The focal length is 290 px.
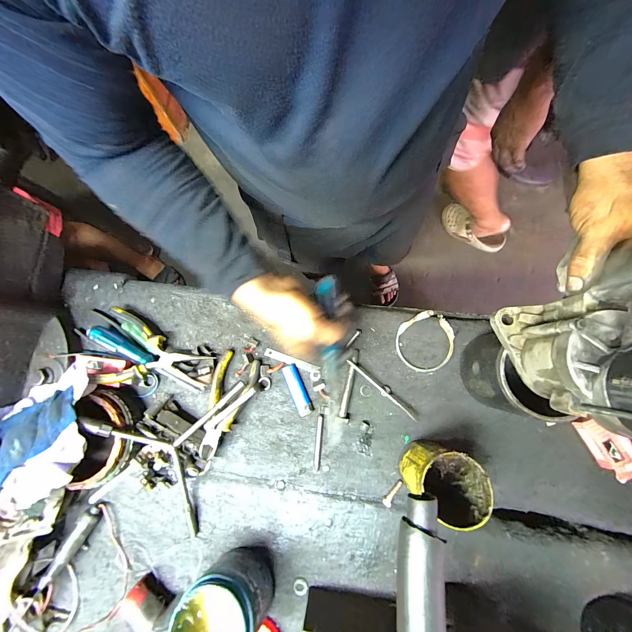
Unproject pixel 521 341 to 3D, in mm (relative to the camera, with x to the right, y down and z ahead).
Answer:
(231, 29, 325)

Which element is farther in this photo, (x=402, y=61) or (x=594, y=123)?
(x=594, y=123)

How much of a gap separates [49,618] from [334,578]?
381 mm

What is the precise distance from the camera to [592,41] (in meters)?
0.261

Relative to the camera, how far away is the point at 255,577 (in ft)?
1.156

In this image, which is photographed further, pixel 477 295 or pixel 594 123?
pixel 477 295

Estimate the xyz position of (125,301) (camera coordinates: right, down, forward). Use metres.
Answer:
(-0.325, -0.025, 0.494)

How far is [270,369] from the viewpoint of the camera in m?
0.460

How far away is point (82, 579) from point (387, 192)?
2.151ft

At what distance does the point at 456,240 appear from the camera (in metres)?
1.218

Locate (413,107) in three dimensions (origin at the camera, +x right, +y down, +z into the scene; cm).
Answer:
(8.0, -17.2, 23.8)

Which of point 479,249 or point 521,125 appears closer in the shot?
point 521,125

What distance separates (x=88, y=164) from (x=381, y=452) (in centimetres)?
50.0

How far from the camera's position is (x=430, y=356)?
0.448 m

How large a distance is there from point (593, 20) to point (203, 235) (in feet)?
1.367

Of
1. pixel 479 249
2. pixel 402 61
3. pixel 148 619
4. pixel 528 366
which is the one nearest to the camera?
pixel 402 61

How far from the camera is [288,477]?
16.68 inches

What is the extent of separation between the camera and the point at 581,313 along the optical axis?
0.899ft

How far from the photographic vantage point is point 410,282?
1.216 m

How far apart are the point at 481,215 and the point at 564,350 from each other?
0.919 m

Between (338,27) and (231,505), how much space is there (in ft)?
1.739

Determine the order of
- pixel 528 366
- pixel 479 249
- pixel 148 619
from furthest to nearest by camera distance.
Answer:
pixel 479 249 → pixel 148 619 → pixel 528 366

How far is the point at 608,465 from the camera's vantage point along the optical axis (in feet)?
1.248
